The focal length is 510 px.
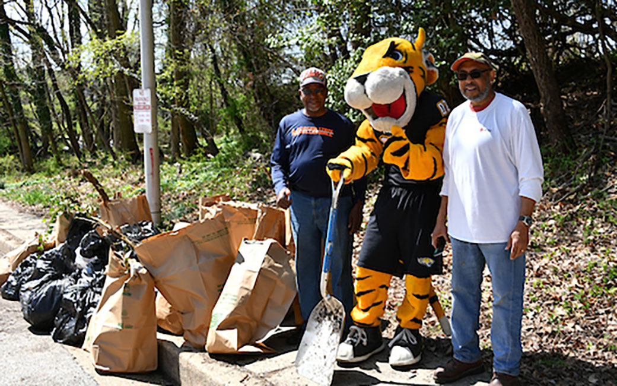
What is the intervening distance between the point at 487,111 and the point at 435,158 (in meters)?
0.44

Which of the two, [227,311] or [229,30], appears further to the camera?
[229,30]

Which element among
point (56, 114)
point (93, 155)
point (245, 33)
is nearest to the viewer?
point (245, 33)

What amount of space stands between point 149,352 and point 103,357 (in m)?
0.31

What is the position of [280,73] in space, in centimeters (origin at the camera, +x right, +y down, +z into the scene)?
(-55, -232, 998)

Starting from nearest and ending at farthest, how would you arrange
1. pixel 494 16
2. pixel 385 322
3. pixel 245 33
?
1. pixel 385 322
2. pixel 494 16
3. pixel 245 33

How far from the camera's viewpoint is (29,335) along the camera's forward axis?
4465 millimetres

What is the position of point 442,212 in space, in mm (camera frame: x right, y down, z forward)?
(834, 120, 3199)

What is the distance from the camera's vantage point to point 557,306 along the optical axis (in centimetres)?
411

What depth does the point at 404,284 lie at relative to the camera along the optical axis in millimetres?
5012

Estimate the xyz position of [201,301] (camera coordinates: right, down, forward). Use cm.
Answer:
(-79, 80, 380)

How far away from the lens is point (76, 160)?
73.1 ft

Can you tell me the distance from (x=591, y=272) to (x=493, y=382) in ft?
7.02

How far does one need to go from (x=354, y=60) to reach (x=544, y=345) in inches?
178

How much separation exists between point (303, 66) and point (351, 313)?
609 centimetres

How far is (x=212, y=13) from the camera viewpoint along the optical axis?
991 centimetres

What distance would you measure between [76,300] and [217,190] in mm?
5521

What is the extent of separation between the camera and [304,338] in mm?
3297

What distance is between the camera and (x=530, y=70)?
7969mm

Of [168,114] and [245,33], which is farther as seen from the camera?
[168,114]

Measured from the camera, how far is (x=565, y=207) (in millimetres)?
5508

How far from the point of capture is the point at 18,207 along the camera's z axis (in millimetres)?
12156

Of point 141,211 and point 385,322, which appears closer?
point 385,322
